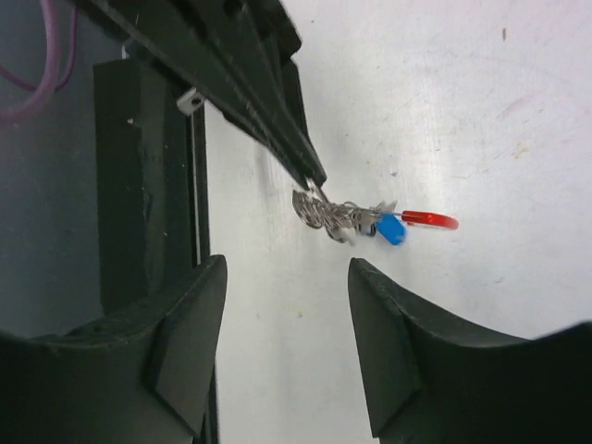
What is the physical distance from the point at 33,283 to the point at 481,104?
2.004 feet

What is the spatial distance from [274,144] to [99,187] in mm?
404

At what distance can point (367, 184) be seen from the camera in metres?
0.406

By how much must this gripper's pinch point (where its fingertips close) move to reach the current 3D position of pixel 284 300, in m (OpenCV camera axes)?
(-0.008, 0.073, 0.273)

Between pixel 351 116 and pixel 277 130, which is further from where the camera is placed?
pixel 351 116

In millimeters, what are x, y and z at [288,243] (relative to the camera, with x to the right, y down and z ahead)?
(-7, 27, 424)

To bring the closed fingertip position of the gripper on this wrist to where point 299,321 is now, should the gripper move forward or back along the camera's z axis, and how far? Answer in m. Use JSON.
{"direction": "forward", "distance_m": 0.268}

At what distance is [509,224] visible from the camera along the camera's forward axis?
0.372 m

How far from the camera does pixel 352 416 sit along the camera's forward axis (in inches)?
15.70

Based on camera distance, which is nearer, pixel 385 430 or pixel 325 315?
pixel 385 430

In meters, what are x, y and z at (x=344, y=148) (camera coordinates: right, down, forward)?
(0.057, -0.082, 0.414)

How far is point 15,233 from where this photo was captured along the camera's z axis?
51.2cm

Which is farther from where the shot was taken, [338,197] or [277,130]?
[338,197]

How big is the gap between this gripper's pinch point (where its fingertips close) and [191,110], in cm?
12.3

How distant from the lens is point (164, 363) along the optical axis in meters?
0.079

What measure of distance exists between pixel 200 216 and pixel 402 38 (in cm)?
31.4

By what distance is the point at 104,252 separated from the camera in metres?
0.477

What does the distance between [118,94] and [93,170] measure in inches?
4.20

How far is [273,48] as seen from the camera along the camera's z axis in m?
0.182

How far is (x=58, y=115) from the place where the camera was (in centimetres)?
50.3

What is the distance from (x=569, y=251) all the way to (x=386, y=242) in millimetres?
179

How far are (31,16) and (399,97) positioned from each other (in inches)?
21.01

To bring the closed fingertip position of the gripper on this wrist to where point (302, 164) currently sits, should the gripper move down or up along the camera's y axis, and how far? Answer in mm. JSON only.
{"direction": "up", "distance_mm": 45}

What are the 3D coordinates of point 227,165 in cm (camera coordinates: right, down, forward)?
(-8.2, -6.8, 44.5)

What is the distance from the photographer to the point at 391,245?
1.300ft

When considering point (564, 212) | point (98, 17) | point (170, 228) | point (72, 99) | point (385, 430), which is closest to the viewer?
point (385, 430)

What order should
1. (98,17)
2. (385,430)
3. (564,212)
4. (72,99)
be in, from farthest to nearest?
(72,99) > (564,212) > (98,17) > (385,430)
